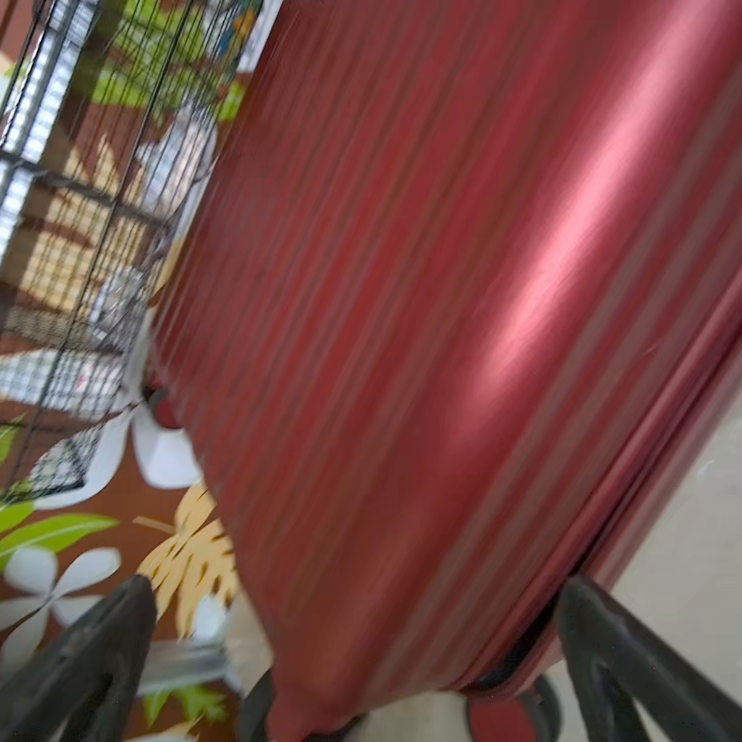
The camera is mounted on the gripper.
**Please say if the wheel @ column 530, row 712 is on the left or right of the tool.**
right

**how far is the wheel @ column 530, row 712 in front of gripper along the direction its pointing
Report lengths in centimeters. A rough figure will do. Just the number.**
9

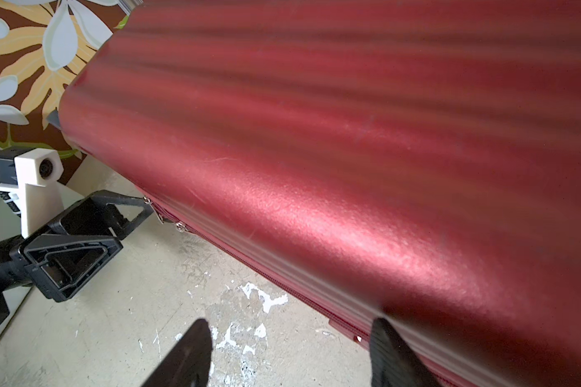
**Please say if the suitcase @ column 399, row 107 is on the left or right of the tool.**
right

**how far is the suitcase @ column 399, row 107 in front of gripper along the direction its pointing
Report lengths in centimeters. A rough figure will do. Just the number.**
3

